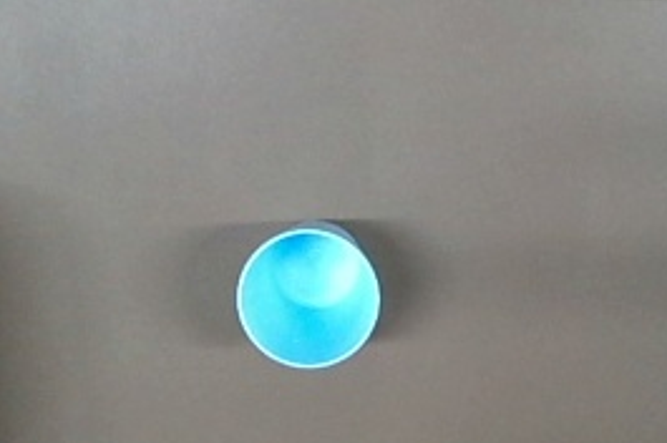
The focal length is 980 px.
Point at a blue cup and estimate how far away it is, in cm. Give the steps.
Position in the image: (305, 290)
Opposite edges: (277, 235), (340, 361)
Span in pixels = √((340 − 277)² + (361 − 235)²) = 141 px
Real span ≈ 8.7 cm
Depth = focal length × real span ÷ span in pixels = 980 × 8.7 ÷ 141 = 60.5 cm
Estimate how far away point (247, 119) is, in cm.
59.9
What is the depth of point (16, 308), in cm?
61.3
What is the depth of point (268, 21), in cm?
59.1
